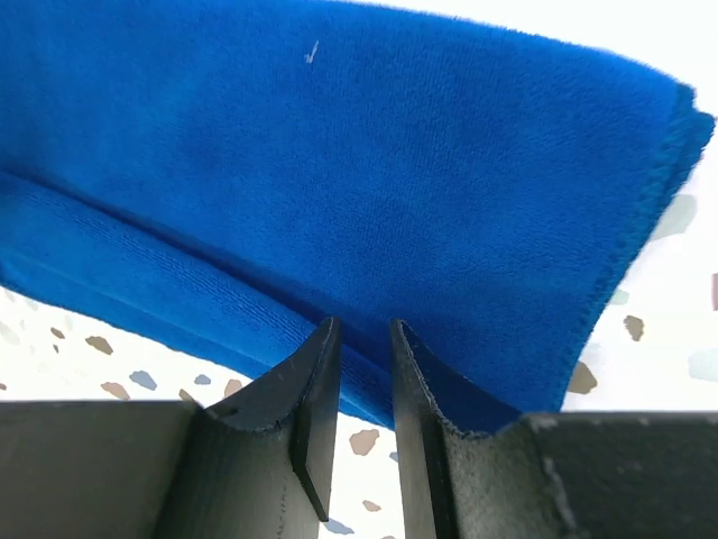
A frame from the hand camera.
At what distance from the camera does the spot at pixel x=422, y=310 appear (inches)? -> 6.4 in
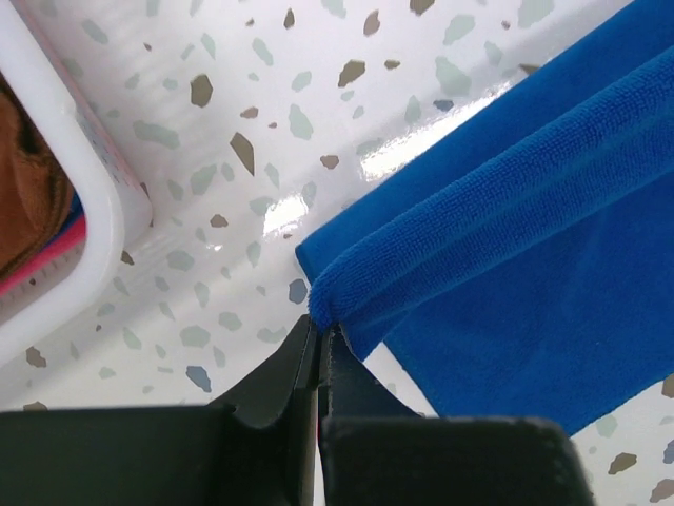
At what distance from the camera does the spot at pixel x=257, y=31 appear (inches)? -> 9.5 in
